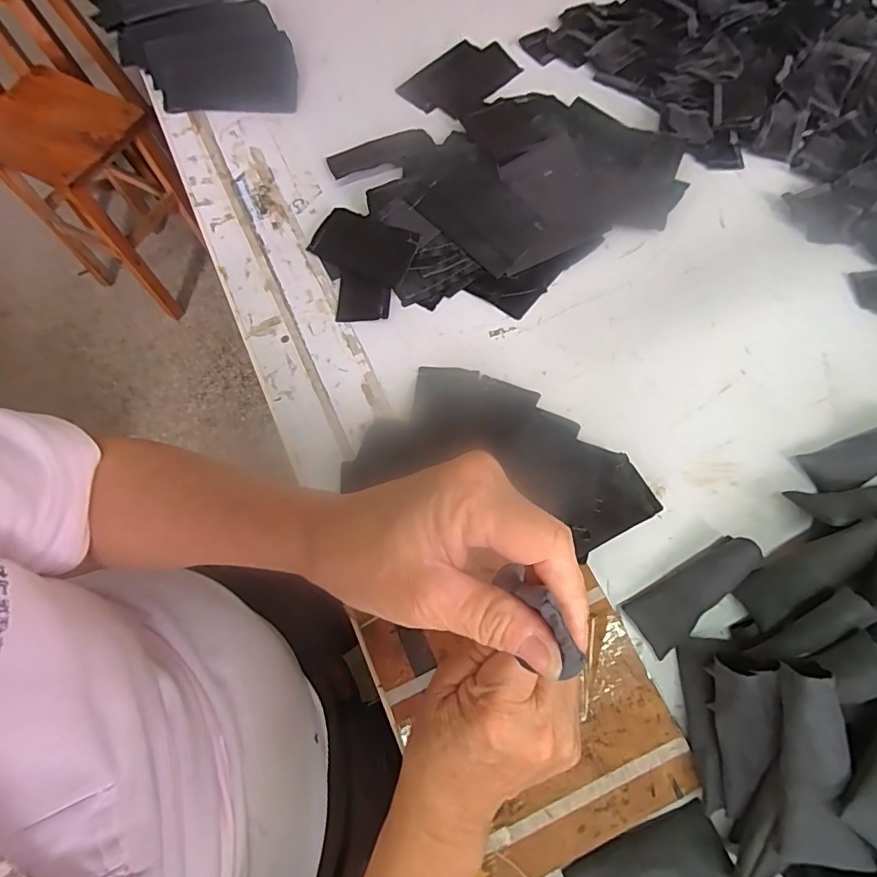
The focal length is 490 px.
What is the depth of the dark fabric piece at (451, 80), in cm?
57.4
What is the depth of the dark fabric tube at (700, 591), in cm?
36.7
